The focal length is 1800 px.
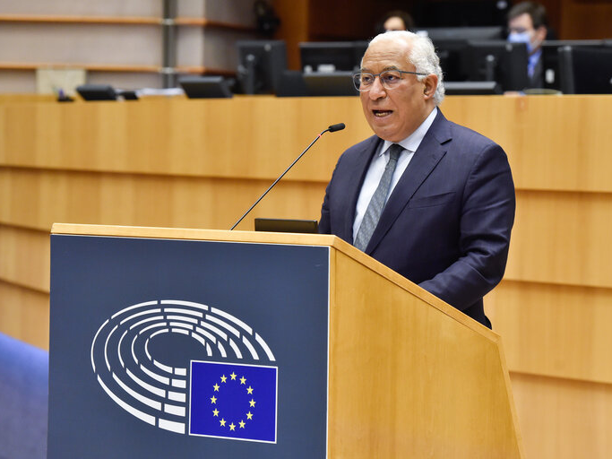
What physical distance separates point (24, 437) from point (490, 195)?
7335 mm

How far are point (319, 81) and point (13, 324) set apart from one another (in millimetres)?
2614

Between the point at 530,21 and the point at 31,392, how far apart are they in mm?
3572

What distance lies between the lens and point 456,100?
20.8ft

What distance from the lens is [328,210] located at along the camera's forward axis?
4601 mm

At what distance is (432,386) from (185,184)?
4.55 meters

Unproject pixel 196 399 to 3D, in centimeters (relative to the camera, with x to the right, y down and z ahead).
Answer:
(-19, 30, 318)

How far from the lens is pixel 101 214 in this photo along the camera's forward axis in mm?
8383

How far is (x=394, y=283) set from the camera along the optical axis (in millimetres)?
3155

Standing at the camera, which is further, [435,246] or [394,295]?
[435,246]

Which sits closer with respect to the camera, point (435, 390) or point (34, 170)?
point (435, 390)

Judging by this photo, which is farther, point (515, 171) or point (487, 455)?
point (515, 171)

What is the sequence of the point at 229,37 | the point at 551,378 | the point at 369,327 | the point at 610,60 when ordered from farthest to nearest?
the point at 229,37 > the point at 610,60 > the point at 551,378 > the point at 369,327

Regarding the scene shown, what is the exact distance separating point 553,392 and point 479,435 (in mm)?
2652

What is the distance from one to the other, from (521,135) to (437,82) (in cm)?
183

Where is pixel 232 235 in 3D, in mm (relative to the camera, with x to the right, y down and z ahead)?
(-128, 10, 3138)

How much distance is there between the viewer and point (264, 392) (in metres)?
3.10

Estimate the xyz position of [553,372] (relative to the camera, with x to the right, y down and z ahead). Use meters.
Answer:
(0.82, 0.48, 5.98)

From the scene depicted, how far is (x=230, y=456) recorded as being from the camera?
314 cm

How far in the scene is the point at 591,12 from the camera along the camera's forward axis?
1910cm

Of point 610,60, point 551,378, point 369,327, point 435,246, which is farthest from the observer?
point 610,60

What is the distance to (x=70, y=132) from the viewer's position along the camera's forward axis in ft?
28.2

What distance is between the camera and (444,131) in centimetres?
420
